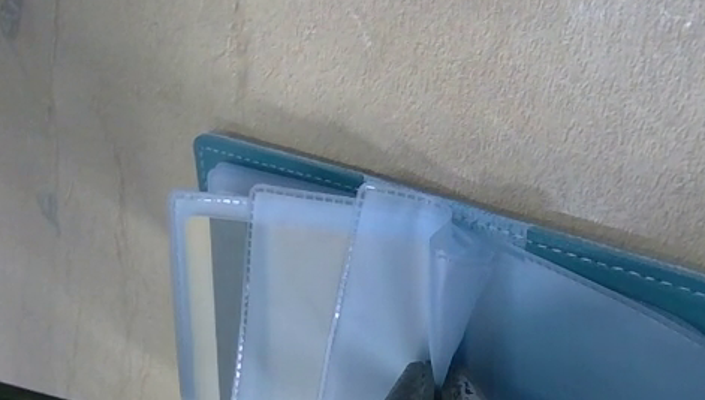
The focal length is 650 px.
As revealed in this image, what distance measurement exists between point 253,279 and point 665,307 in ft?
0.31

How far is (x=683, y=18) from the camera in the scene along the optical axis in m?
0.10

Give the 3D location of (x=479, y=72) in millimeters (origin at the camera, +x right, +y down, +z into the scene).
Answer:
(25, -25, 129)

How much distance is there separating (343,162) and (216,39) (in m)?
0.05

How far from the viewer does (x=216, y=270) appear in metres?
0.17

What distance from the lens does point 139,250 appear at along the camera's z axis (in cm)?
23.3

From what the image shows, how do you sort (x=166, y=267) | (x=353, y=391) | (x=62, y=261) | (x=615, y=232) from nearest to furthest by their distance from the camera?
(x=615, y=232) → (x=353, y=391) → (x=166, y=267) → (x=62, y=261)

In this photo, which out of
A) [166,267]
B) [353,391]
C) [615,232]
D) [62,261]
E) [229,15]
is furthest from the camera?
[62,261]

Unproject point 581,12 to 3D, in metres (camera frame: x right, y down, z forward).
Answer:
(0.040, -0.033, 0.113)

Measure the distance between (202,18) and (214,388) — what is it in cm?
9.7

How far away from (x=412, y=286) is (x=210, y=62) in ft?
0.28

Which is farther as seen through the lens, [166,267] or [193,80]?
[166,267]

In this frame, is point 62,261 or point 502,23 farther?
point 62,261

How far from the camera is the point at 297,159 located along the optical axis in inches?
6.49

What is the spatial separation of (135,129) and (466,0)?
4.99 inches

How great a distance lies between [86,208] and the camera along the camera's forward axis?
0.824 feet

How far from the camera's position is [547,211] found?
125 mm

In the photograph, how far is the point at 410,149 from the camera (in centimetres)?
14.4

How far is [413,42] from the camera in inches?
5.45

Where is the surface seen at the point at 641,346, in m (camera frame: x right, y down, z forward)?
(0.053, 0.027, 0.111)

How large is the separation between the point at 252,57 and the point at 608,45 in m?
0.09

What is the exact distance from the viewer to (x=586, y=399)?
119 millimetres
